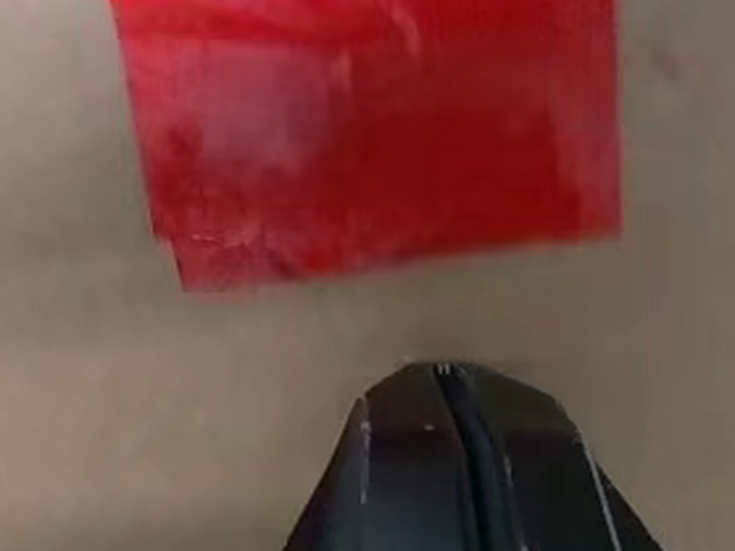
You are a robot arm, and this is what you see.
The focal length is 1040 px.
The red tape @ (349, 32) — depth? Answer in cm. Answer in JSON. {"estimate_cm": 8.7}
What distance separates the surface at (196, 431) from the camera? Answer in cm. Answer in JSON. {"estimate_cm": 9.7}
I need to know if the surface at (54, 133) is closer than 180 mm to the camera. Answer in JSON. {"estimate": true}
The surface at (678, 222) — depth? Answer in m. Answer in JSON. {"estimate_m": 0.092}
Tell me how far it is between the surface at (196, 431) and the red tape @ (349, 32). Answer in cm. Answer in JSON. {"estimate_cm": 3.8}
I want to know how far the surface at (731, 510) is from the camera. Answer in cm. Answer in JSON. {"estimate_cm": 9.9}
